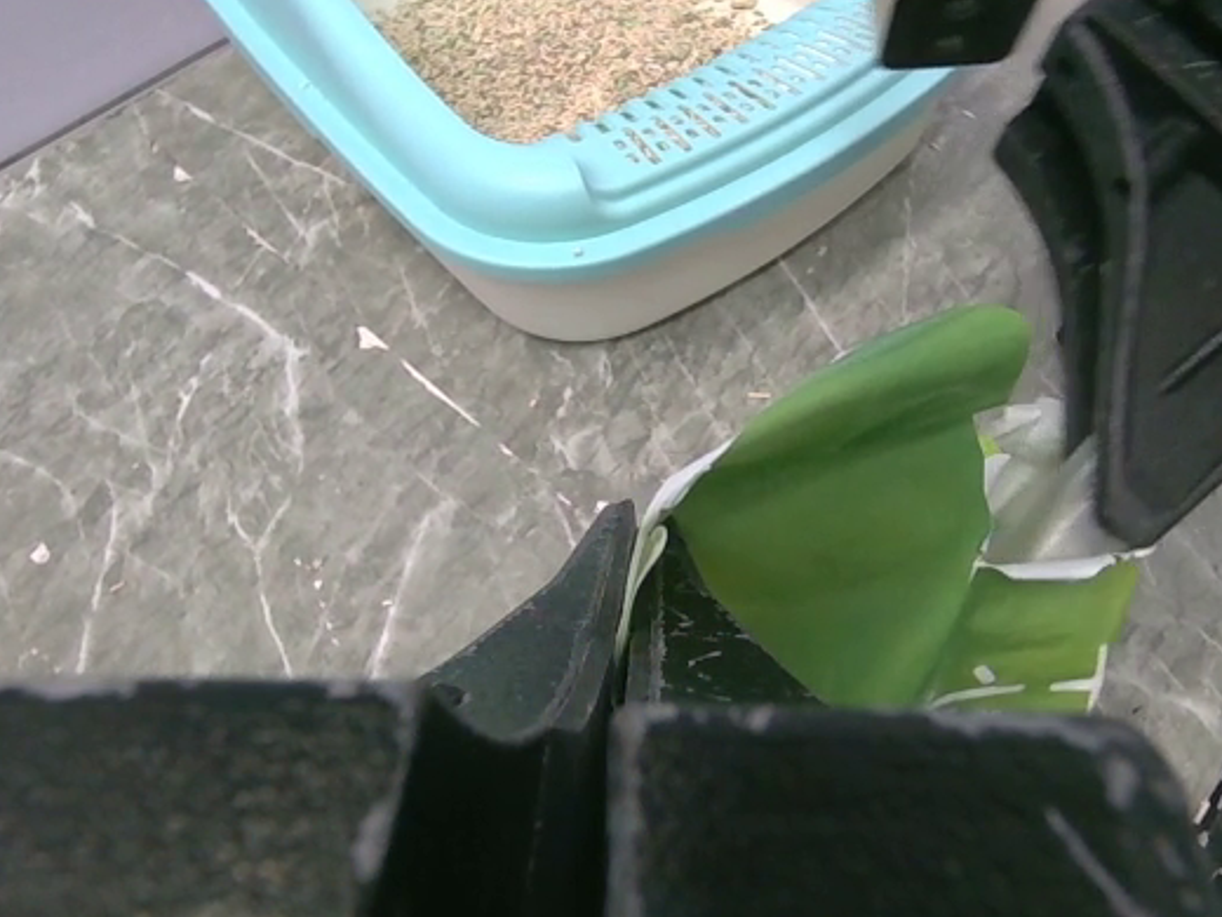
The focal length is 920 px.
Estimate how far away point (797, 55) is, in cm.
41.7
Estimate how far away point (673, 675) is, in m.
0.08
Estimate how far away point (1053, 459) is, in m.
0.20
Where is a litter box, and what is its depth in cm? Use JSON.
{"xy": [598, 229], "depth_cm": 37.4}
